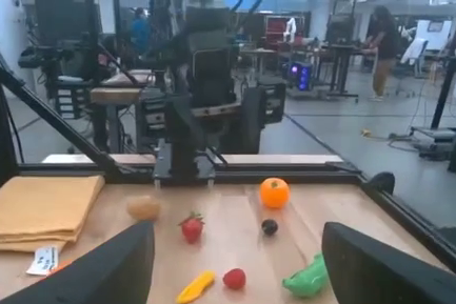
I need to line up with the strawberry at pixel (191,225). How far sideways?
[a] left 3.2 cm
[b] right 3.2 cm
[a] left 3.2 cm
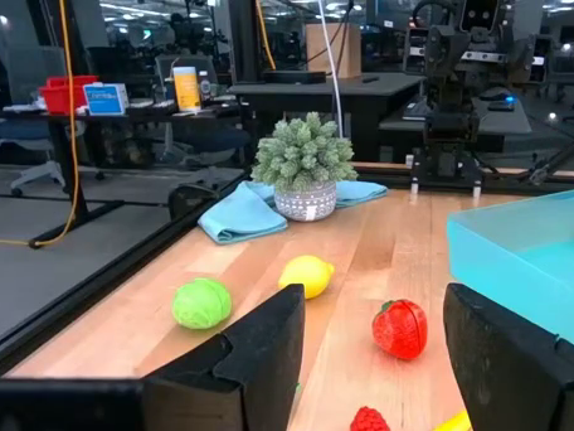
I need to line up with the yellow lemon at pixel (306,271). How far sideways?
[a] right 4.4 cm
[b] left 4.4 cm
[b] left 4.4 cm
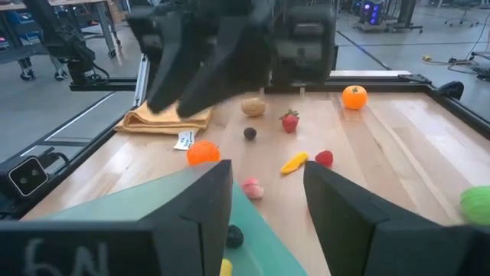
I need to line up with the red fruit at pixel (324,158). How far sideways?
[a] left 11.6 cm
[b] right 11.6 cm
[b] right 11.6 cm
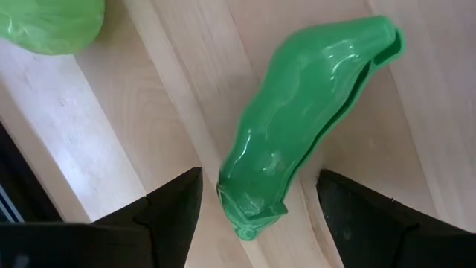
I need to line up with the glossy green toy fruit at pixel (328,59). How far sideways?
right 1.5 cm
